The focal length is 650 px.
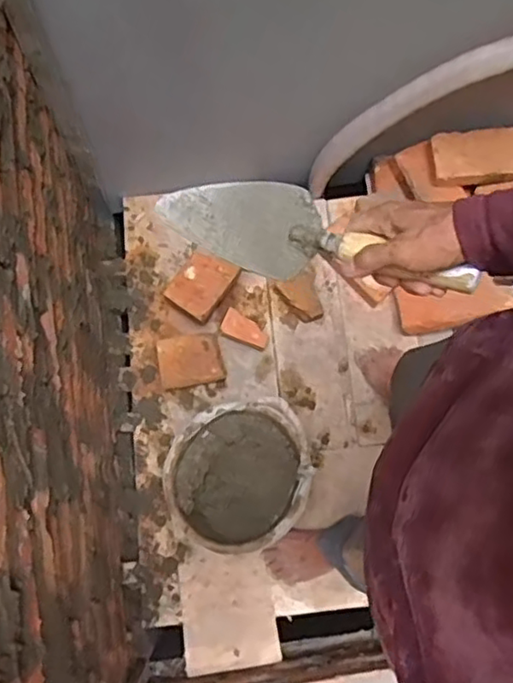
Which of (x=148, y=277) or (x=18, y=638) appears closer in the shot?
(x=18, y=638)

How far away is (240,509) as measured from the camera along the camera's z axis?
1.161m

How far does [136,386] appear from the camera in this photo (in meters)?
1.333

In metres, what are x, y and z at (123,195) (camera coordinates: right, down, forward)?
(-0.288, -0.315, 1.394)

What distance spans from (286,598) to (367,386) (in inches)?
17.39

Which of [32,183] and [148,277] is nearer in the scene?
[32,183]

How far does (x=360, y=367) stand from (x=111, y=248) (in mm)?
607

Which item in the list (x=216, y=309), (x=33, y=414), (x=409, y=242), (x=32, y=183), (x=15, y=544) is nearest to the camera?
(x=409, y=242)

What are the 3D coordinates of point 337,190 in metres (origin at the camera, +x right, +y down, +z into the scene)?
(0.187, -0.350, 1.502)

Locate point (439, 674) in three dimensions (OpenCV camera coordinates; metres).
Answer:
(0.085, 0.154, 0.307)

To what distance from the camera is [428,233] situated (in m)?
0.511

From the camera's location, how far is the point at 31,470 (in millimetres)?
663

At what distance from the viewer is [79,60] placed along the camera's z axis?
3.243 feet

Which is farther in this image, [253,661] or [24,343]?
[253,661]

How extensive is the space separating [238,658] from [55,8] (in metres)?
1.107

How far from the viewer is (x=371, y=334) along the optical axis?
1.368 m

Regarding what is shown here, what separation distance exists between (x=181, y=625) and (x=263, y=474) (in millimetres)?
333

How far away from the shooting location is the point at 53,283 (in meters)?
0.933

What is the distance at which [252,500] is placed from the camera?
45.67 inches

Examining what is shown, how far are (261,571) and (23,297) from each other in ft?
2.459

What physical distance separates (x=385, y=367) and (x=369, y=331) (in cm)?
8.9

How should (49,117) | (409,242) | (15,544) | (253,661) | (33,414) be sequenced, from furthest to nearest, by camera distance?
(253,661)
(49,117)
(33,414)
(15,544)
(409,242)

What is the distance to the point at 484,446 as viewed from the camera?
0.322 m
